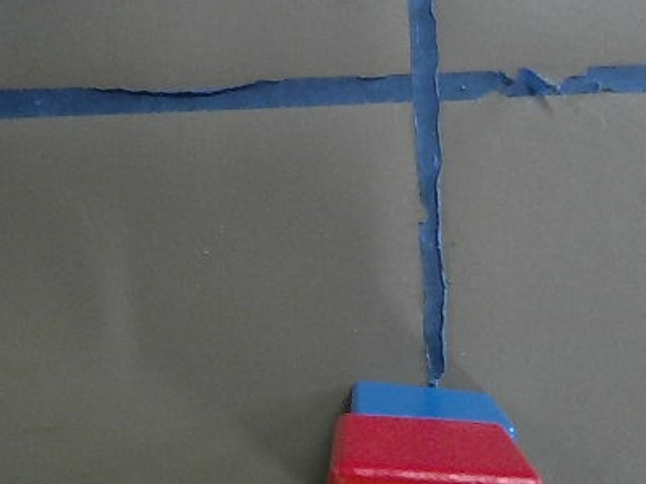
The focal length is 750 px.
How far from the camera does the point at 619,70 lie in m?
0.263

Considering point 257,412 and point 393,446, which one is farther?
point 257,412

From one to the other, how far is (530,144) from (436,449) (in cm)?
12.1

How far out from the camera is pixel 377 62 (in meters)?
0.266

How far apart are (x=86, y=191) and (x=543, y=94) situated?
0.165 metres

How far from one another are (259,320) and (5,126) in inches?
4.32

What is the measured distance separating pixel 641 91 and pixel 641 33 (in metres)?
0.021

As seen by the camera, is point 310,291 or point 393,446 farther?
point 310,291

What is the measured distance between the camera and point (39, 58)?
0.887 feet

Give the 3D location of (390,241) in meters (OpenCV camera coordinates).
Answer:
(0.024, 0.000, 0.267)

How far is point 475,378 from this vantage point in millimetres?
267

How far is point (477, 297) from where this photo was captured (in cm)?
26.6

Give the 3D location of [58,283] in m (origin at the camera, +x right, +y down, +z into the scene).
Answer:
(-0.092, 0.014, 0.272)

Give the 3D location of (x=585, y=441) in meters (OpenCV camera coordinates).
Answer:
(0.096, 0.073, 0.266)

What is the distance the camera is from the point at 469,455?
194mm

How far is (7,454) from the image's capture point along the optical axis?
0.274 metres

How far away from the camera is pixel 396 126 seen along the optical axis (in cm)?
26.6

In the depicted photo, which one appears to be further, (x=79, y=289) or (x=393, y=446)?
(x=79, y=289)

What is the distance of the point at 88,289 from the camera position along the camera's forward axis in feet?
0.891

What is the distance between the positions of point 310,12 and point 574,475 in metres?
0.192

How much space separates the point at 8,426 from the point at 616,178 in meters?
0.233
